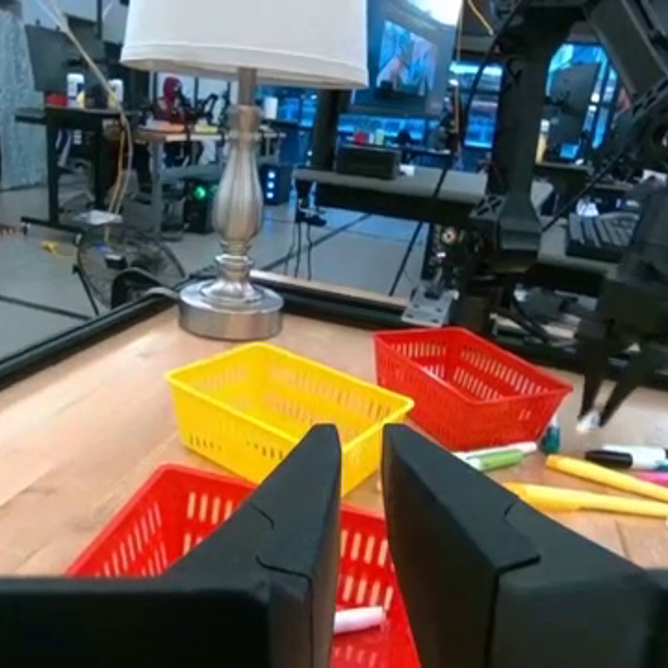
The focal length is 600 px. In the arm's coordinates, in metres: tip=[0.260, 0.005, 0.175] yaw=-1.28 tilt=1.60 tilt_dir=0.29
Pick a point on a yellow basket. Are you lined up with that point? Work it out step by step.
Yellow basket: at (262, 401)
Going straight down, the gripper lands: below the picture
Error right in the picture: about -0.020 m
Error up in the picture: about 0.381 m
Picture right, in the arm's axes = (cos(yaw), sin(yaw)) = (cos(-1.28), sin(-1.28)) = (0.287, -0.958)
Picture up, in the arm's axes = (-sin(yaw), cos(yaw)) = (0.958, 0.287)
Move = error right * picture right + error up * picture up = -0.020 * (0.287, -0.958) + 0.381 * (0.958, 0.287) = (0.359, 0.129) m
Goal = tip + move = (0.260, 0.005) + (0.359, 0.129) = (0.619, 0.134) m
Distance to move = sqrt(0.359^2 + 0.129^2) = 0.381 m
Lined up (within 0.02 m)? 0.381 >= 0.02, so no
